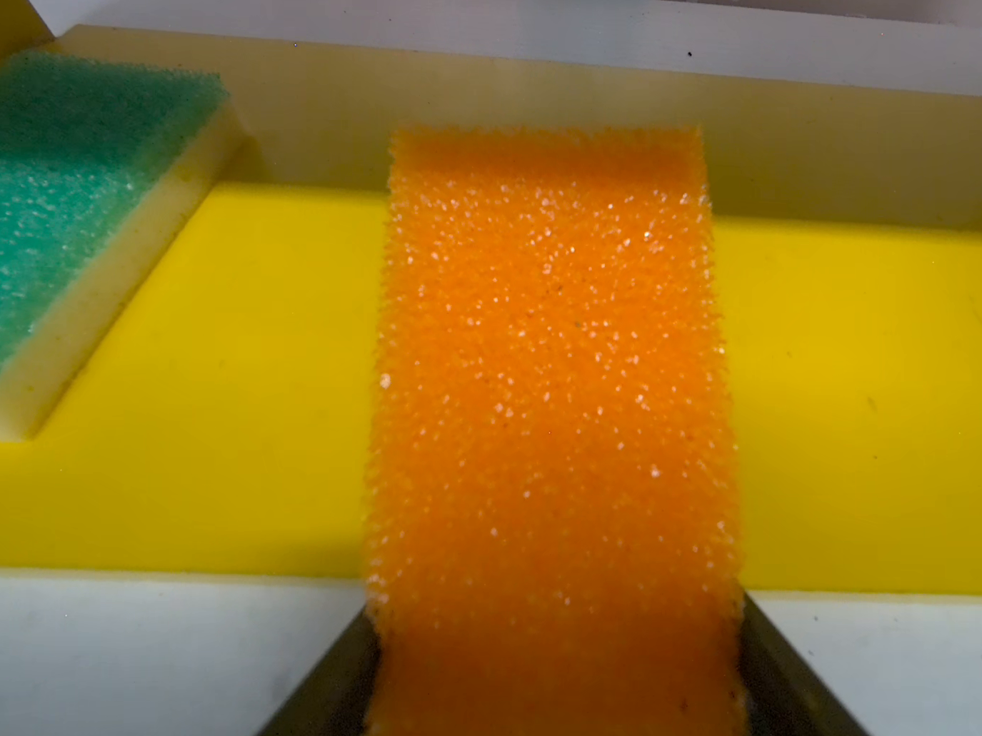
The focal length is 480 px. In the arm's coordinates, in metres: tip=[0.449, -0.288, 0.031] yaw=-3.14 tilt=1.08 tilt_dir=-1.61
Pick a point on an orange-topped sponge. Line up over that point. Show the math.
Orange-topped sponge: at (551, 362)
Going straight down, the gripper lands at: (546, 605)
Gap right in the image ≈ -0.003 m
Gap up in the image ≈ 0.034 m
Image right, in the arm's axes = (cos(yaw), sin(yaw)) = (cos(-3.14), sin(-3.14)) = (-1.000, -0.002)
Image up, in the arm's axes = (-sin(yaw), cos(yaw)) = (0.002, -1.000)
Move = gap right × image right + gap up × image up = -0.003 × (-1.000, -0.002) + 0.034 × (0.002, -1.000) = (0.003, -0.034) m
Target = tip + move = (0.449, -0.288) + (0.003, -0.034) = (0.452, -0.322) m
Length of the move = √(0.003² + (-0.034)²) = 0.034 m
Already lined up (within 0.02 m)? 0.034 ≥ 0.02, so no
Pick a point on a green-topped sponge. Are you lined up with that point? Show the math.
Green-topped sponge: at (5, 236)
Going straight down, the gripper lands at: (546, 605)
Gap right in the image ≈ -0.139 m
Gap up in the image ≈ 0.074 m
Image right, in the arm's axes = (cos(yaw), sin(yaw)) = (cos(-3.14), sin(-3.14)) = (-1.000, -0.002)
Image up, in the arm's axes = (-sin(yaw), cos(yaw)) = (0.002, -1.000)
Move = gap right × image right + gap up × image up = -0.139 × (-1.000, -0.002) + 0.074 × (0.002, -1.000) = (0.139, -0.074) m
Target = tip + move = (0.449, -0.288) + (0.139, -0.074) = (0.588, -0.362) m
Length of the move = √(0.139² + (-0.074)²) = 0.157 m
Lined up (within 0.02 m)? 0.157 ≥ 0.02, so no
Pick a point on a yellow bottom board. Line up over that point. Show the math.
Yellow bottom board: at (911, 382)
Going straight down, the gripper lands at: (546, 605)
Gap right in the image ≈ 0.106 m
Gap up in the image ≈ 0.053 m
Image right, in the arm's axes = (cos(yaw), sin(yaw)) = (cos(-3.14), sin(-3.14)) = (-1.000, -0.002)
Image up, in the arm's axes = (-sin(yaw), cos(yaw)) = (0.002, -1.000)
Move = gap right × image right + gap up × image up = 0.106 × (-1.000, -0.002) + 0.053 × (0.002, -1.000) = (-0.106, -0.053) m
Target = tip + move = (0.449, -0.288) + (-0.106, -0.053) = (0.343, -0.341) m
Length of the move = √((-0.106)² + (-0.053)²) = 0.119 m
Already lined up (within 0.02 m)? 0.119 ≥ 0.02, so no
